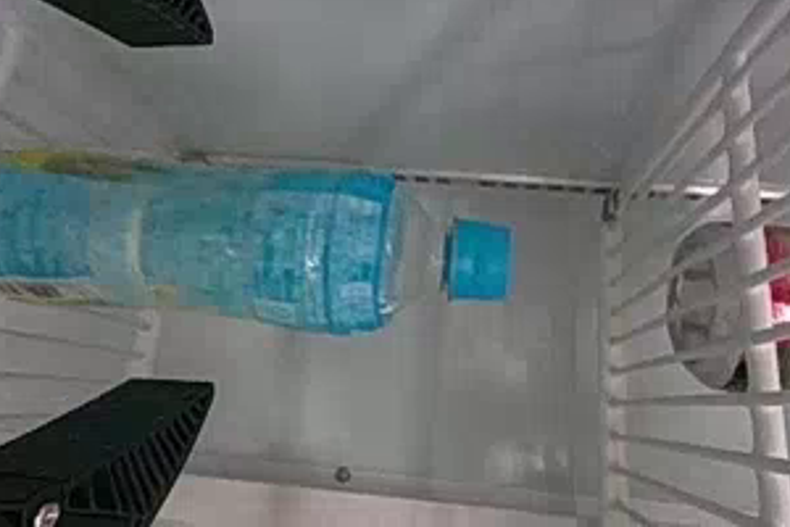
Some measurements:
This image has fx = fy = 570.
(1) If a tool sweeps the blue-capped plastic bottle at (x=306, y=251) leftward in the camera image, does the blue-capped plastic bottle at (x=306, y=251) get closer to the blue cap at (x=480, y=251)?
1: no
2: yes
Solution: 1
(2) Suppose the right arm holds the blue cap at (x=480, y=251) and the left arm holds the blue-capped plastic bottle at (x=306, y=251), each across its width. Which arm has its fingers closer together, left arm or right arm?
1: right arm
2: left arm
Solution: 1
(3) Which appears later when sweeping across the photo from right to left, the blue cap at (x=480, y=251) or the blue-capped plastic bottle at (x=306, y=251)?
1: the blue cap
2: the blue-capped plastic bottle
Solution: 2
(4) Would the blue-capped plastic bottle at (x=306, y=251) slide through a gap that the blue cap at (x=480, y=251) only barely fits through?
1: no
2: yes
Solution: 1
